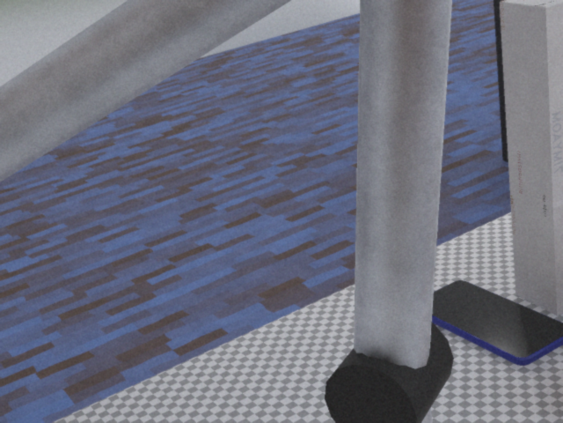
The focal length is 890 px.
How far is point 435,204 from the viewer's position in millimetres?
523

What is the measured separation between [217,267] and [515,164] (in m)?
1.942

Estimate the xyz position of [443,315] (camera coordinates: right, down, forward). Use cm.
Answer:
(15.4, 9.9, 84.8)

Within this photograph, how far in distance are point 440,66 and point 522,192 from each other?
37.0 centimetres

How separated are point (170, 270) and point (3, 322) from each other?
0.506m

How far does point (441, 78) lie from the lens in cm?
48.8

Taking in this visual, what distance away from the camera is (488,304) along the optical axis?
0.855 meters

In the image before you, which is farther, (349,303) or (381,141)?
(349,303)

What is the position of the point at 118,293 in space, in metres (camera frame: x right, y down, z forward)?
(-0.483, 0.244, 2.641)

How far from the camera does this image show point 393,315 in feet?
1.790

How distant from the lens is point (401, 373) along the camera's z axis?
0.556 meters

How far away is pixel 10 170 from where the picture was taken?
1.827ft

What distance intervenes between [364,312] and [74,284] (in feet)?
7.565

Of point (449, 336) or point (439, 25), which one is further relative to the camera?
point (449, 336)

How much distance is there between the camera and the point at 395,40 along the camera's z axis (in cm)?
47.0

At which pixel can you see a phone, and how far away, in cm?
(495, 322), 82.2 cm

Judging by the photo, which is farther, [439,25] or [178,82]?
[178,82]

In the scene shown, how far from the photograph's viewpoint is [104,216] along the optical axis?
3.254 metres
